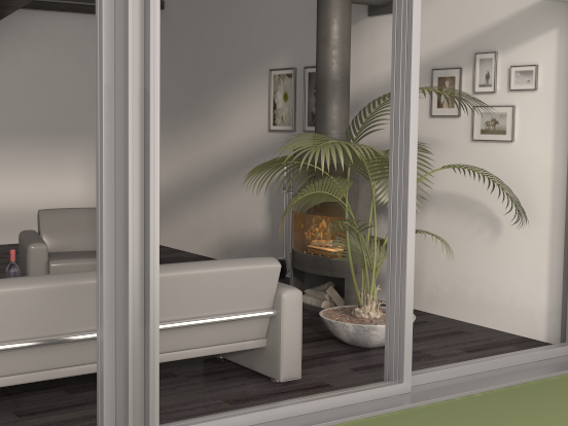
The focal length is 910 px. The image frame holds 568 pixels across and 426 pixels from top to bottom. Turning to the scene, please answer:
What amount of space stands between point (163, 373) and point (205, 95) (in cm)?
485

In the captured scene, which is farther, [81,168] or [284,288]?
[81,168]

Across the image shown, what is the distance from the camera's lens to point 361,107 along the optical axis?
296 inches

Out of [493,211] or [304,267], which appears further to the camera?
[304,267]

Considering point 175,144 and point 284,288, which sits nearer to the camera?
point 284,288

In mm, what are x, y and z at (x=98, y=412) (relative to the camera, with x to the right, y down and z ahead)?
(-811, 869, 3958)

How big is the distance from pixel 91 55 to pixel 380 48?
4.65 meters

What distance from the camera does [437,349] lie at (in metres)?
5.89

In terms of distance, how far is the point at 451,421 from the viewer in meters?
4.48

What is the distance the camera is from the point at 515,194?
5.86 m

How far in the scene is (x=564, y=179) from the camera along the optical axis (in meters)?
5.96

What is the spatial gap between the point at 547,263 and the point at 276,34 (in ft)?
11.7

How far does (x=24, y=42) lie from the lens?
10.3 metres

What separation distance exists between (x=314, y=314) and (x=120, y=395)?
3121mm

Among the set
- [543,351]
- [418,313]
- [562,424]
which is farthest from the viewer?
[418,313]

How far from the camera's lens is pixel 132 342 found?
12.5ft

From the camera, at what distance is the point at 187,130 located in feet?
32.4

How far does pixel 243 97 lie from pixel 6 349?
5245 millimetres

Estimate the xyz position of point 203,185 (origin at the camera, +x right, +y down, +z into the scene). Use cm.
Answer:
(-86, -29, 966)

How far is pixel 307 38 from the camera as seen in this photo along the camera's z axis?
8078 mm

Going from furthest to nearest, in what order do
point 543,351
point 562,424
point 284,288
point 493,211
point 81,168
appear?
point 81,168
point 493,211
point 543,351
point 284,288
point 562,424

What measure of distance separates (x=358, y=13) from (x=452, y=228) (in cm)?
199

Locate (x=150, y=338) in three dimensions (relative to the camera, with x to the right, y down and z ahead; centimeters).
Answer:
(-57, 53, 386)
